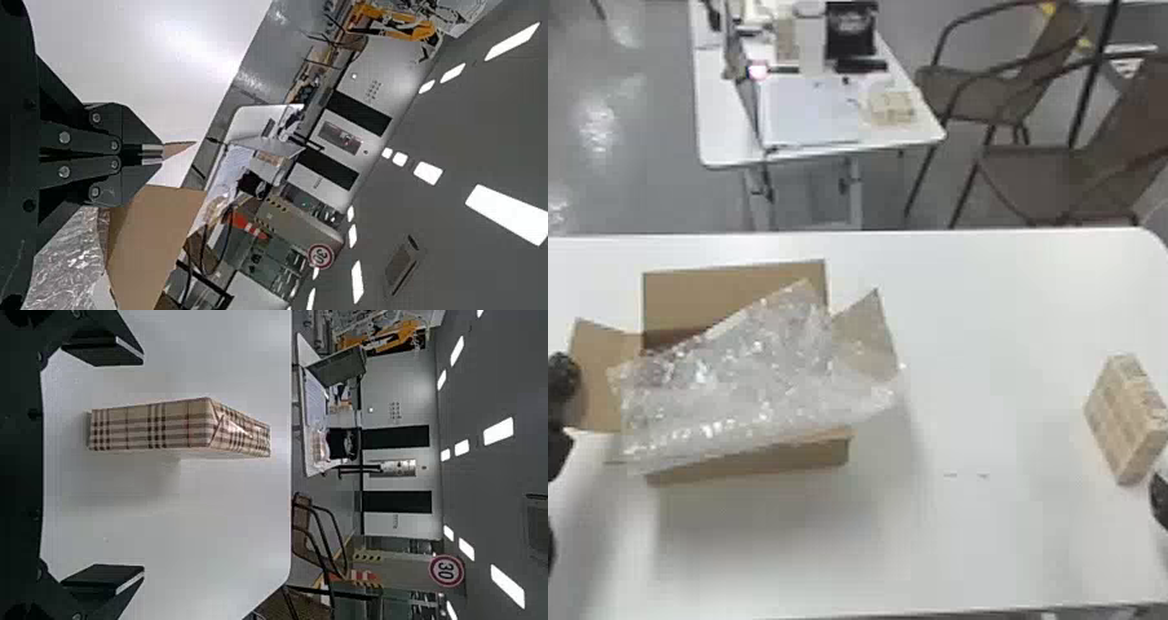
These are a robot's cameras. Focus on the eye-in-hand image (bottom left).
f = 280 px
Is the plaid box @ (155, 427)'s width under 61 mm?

Yep

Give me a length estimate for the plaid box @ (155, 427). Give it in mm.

139 mm

